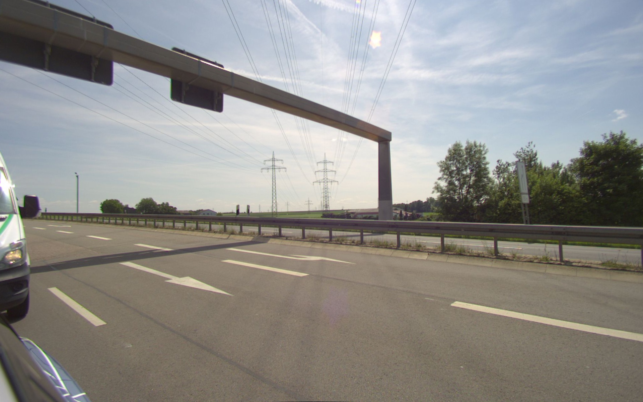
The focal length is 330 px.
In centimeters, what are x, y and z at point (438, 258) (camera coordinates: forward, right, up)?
(827, 302, -141)

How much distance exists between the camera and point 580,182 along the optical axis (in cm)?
3108

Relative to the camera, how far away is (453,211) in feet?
132

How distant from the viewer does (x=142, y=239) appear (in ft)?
49.7

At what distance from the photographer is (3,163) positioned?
514 cm

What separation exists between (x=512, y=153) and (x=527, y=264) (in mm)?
38387

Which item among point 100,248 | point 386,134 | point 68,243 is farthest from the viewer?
point 386,134

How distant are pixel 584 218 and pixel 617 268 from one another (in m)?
29.3

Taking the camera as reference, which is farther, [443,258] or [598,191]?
[598,191]

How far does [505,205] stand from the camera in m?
32.3

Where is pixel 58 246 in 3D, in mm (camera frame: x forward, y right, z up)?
(13060, -10102, -1754)

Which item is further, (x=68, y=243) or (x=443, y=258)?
(x=68, y=243)

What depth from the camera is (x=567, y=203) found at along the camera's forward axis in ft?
98.7

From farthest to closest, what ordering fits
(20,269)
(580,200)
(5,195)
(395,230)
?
(580,200) > (395,230) > (5,195) > (20,269)

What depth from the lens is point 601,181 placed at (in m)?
30.0

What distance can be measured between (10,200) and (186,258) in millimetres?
4894

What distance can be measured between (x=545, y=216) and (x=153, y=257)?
3227 cm

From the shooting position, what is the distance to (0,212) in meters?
4.52

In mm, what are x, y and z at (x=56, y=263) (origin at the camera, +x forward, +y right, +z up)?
(9040, -7041, -1666)

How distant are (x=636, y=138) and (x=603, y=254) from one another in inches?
1156

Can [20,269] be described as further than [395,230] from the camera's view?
No

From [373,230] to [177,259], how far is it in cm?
570

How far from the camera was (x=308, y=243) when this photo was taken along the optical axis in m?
11.3
